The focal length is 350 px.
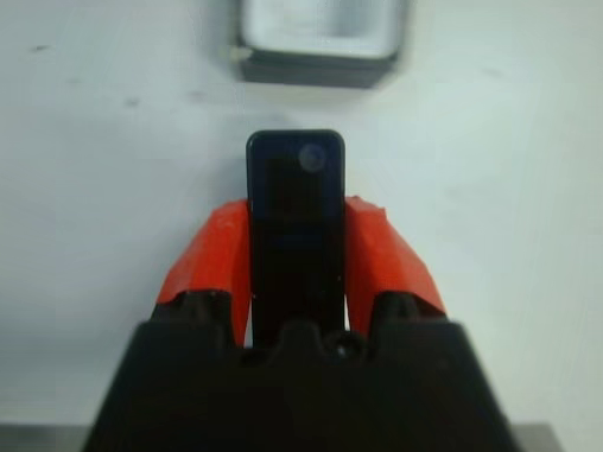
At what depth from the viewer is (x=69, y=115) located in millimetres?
106

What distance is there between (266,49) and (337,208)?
1.84 inches

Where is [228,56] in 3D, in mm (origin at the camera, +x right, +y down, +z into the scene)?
(-23, -53, 112)

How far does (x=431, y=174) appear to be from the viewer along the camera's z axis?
126mm

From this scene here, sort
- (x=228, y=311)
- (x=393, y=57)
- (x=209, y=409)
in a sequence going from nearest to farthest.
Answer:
(x=209, y=409) < (x=228, y=311) < (x=393, y=57)

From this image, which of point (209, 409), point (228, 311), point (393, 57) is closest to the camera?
point (209, 409)

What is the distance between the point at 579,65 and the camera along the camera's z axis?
0.131m

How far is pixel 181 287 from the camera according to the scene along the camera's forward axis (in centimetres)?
7.4

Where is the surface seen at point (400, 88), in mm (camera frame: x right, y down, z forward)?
(33, -46, 121)

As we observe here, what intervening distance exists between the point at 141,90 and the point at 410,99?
87 millimetres

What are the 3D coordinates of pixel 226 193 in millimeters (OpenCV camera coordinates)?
(-25, -10, 115)

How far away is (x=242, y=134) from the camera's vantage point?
4.52 inches

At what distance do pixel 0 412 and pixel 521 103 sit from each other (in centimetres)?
20.5

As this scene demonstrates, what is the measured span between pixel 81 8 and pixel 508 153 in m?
0.147

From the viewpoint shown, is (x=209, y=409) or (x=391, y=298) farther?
(x=391, y=298)

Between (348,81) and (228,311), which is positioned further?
(348,81)

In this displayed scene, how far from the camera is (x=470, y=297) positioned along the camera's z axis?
0.132 metres

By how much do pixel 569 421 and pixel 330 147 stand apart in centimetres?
15.1

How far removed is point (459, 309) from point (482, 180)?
48mm

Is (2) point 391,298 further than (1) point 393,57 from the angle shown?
No

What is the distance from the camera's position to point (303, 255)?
0.107m

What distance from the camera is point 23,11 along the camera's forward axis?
0.102m

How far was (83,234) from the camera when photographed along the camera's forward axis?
0.359 ft
